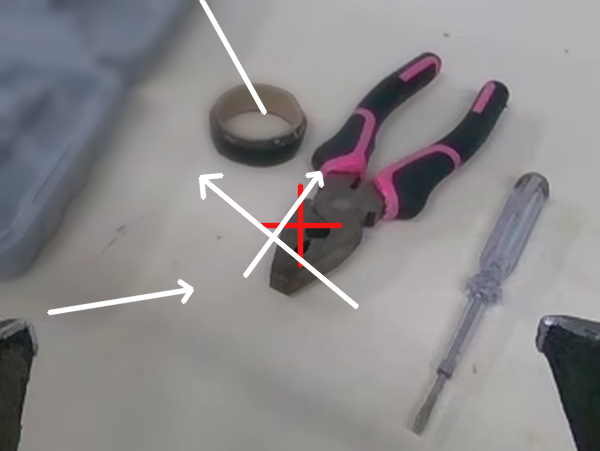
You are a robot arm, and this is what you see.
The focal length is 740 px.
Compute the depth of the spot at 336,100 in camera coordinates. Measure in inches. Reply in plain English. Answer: Measured from the camera, the spot at 336,100 is 14.1 inches away.
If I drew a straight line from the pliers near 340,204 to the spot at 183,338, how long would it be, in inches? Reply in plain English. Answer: The pliers near 340,204 and the spot at 183,338 sit about 3.2 inches from each other.
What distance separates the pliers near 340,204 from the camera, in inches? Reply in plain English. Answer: The pliers near 340,204 lie at roughly 11.3 inches from the camera.
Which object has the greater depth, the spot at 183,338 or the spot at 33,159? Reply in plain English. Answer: Of the spot at 183,338 and the spot at 33,159, the more distant from the viewpoint is the spot at 33,159.
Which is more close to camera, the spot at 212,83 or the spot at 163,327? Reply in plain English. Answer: Measured from the camera, the closer of the spot at 212,83 and the spot at 163,327 is the spot at 163,327.
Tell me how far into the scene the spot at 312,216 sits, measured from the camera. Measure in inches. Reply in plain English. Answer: The image puts the spot at 312,216 at a depth of 11.2 inches.
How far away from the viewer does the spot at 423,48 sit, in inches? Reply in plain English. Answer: The depth at the spot at 423,48 is 15.6 inches.
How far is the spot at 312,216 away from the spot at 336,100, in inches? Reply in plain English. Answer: From the spot at 312,216 to the spot at 336,100 it is 3.7 inches.
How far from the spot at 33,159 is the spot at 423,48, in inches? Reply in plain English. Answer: The straight-line distance between the spot at 423,48 and the spot at 33,159 is 8.1 inches.
